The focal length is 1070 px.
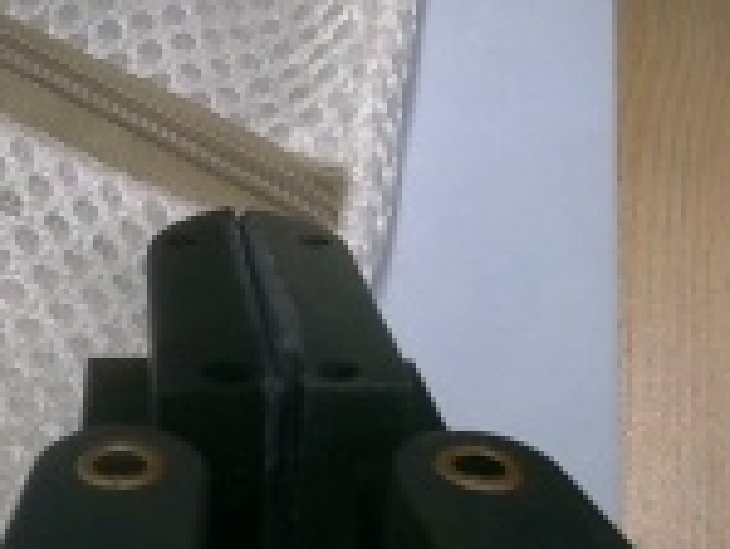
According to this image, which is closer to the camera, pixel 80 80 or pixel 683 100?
pixel 80 80

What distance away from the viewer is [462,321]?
5.01 inches

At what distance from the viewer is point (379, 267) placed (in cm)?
12.5

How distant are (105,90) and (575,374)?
0.06 meters

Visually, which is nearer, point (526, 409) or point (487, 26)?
point (526, 409)

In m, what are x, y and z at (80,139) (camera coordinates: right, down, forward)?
(-0.032, -0.015, 0.116)

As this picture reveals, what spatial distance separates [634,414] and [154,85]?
2.93 inches

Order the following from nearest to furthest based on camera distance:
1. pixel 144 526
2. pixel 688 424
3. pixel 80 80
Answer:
pixel 144 526, pixel 80 80, pixel 688 424

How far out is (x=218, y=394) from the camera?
0.250 feet

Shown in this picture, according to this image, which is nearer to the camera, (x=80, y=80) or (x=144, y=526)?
(x=144, y=526)

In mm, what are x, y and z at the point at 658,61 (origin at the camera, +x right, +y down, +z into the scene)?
(45, -33, 181)

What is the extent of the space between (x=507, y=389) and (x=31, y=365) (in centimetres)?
5.4

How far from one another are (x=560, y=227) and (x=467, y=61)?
1.06 inches

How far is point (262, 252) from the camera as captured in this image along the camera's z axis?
0.314ft

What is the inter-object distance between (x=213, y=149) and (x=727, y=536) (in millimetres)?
80

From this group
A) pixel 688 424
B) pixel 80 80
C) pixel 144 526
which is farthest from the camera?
pixel 688 424

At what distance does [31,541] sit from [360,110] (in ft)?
0.26

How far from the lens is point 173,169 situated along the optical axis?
0.12m

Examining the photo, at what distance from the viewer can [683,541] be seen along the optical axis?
138 mm

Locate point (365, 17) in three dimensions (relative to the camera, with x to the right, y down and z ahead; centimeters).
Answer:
(-0.1, -3.2, 13.8)

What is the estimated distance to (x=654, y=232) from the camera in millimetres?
163

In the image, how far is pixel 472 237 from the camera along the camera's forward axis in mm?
134

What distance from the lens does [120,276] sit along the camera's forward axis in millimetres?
109
